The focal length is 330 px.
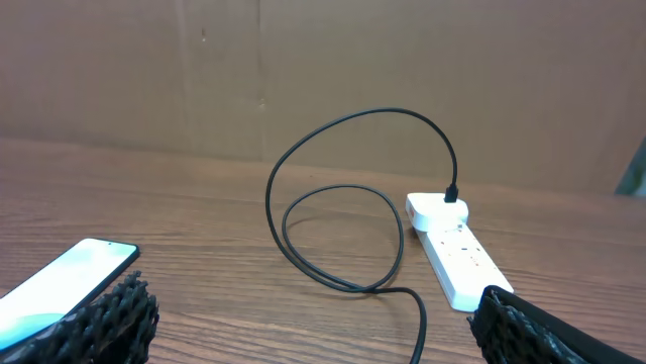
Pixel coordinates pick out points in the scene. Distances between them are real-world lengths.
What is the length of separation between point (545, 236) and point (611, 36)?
321 mm

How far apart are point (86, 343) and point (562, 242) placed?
1.768ft

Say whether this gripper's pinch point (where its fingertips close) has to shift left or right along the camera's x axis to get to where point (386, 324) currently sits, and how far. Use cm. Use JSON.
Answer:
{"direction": "right", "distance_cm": 6.3}

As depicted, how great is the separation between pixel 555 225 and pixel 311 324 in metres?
0.404

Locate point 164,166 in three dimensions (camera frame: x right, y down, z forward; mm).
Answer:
(-287, -26, 601)

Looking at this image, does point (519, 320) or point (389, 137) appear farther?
point (389, 137)

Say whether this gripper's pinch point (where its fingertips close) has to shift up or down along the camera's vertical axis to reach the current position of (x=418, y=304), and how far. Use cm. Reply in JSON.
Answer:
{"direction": "down", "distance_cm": 8.3}

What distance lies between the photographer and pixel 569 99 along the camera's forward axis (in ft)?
1.758

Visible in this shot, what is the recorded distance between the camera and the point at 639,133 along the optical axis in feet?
1.790

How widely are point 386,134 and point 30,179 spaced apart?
1.967 feet

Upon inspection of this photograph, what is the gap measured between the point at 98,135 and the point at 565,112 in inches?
34.65

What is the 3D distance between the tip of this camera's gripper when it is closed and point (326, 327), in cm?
23.2

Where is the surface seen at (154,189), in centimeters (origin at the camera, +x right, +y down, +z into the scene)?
(-26.3, 1.4, 52.1)

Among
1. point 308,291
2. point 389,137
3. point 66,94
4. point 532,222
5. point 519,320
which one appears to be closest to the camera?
point 519,320

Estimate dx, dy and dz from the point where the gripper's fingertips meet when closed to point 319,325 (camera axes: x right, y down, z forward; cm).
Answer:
(0.0, 10.0, 21.1)

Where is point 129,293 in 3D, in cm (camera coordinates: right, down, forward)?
(-4.8, 2.8, 8.1)

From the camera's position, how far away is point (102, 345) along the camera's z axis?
0.070m

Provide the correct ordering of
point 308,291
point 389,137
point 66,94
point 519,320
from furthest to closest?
point 66,94 → point 389,137 → point 308,291 → point 519,320

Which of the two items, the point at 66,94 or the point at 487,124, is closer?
the point at 487,124

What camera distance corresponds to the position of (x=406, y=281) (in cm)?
36.2

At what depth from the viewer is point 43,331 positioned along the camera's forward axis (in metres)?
0.273

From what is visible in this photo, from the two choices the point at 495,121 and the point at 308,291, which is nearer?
the point at 308,291

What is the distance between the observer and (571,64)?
0.513m

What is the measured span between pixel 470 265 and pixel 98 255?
1.343ft

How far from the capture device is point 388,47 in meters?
0.535

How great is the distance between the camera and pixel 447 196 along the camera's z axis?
40.8 cm

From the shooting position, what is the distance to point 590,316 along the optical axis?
12.96 inches
